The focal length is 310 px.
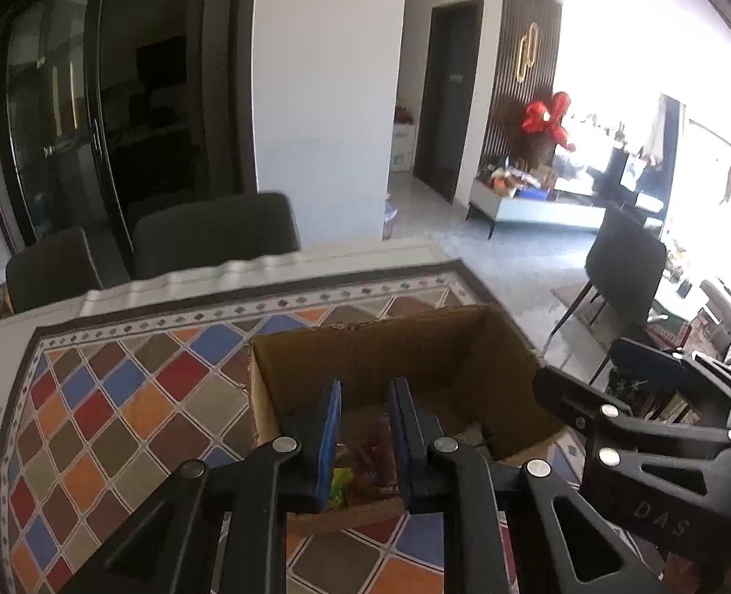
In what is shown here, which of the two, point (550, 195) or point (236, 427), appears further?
point (550, 195)

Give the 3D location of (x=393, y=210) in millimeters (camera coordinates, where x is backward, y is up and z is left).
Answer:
(-1967, 571, -182)

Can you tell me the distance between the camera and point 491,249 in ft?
7.165

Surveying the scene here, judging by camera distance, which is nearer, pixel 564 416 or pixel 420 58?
pixel 564 416

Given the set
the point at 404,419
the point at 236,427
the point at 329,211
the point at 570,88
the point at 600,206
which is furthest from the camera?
the point at 600,206

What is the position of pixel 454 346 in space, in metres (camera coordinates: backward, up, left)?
(-0.313, -0.052, -0.094)

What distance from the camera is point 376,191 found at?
1388mm

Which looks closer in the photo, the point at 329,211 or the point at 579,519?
the point at 579,519

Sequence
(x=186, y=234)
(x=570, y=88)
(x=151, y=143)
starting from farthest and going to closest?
(x=151, y=143), (x=570, y=88), (x=186, y=234)

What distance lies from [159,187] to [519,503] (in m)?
3.469

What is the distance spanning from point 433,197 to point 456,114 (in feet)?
2.978

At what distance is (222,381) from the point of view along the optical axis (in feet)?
1.199

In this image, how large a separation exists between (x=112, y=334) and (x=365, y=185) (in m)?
1.195

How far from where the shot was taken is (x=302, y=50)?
870 millimetres

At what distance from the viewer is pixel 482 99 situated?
1965mm

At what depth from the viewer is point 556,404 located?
0.108m

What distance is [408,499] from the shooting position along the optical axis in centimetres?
6.5

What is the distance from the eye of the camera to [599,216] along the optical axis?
2497 millimetres

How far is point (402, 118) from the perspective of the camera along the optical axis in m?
3.104

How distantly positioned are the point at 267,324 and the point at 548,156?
2.726 m

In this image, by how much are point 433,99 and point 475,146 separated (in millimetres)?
1086

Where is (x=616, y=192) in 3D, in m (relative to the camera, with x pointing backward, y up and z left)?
(-2.423, 1.200, -2.791)

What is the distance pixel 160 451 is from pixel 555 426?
0.421 meters
